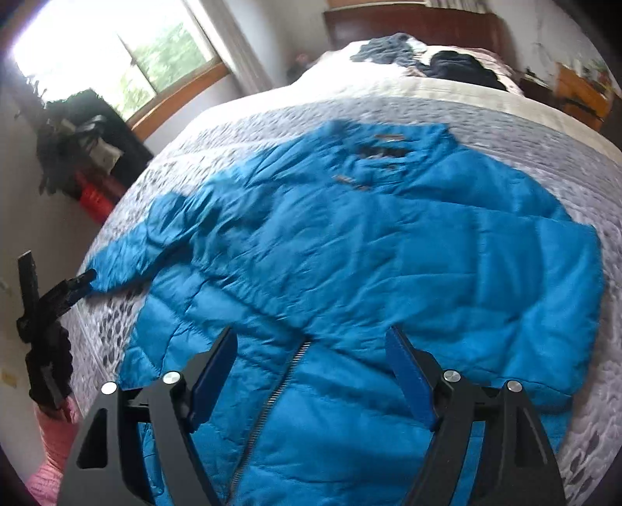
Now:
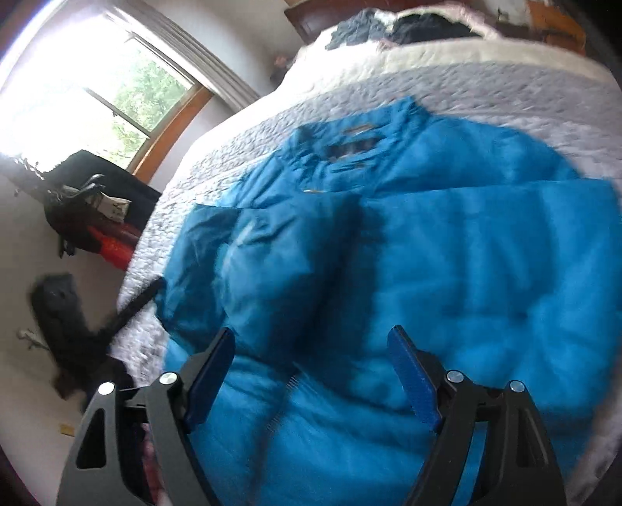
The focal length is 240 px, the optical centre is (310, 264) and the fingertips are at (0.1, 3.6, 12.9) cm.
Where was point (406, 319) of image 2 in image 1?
[422, 300]
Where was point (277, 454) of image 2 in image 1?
[278, 429]
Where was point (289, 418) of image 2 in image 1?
[296, 389]
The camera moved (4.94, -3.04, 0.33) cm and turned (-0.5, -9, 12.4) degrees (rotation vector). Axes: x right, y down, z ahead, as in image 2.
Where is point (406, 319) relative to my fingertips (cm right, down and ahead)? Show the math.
In image 1: (422, 300)
Lens distortion: too large to triangulate
Depth by eye ≈ 13.7 cm
Right of the camera ≈ 6.0 cm
Down from the camera ≈ 3.4 cm
Offset = (right, down, depth) - fingertips = (6.0, 3.4, 13.7) - (0.1, 3.6, 12.9) = (5.9, -0.2, 0.8) cm
Is that point where the fingertips would close? no
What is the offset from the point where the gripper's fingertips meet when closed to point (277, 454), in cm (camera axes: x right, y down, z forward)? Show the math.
In image 1: (278, 429)
Lens distortion: too large to triangulate
Depth by eye ≈ 14.1 cm
Right of the camera ≈ -2.5 cm
Down from the camera ≈ 14.7 cm
Offset = (right, down, depth) - fingertips = (-2.5, 14.7, 14.1) - (0.1, 3.6, 12.9) = (-2.6, 11.1, 1.2) cm
Is that point where the fingertips would close? no
